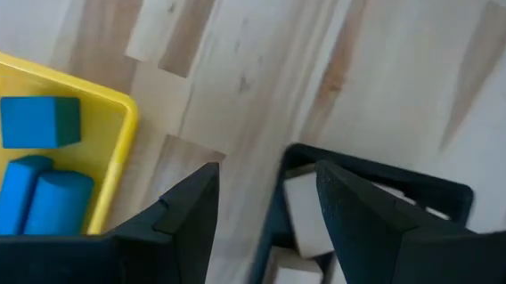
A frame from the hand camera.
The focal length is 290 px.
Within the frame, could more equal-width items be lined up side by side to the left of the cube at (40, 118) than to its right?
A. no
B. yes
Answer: A.
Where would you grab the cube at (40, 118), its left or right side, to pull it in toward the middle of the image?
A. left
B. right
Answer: B.
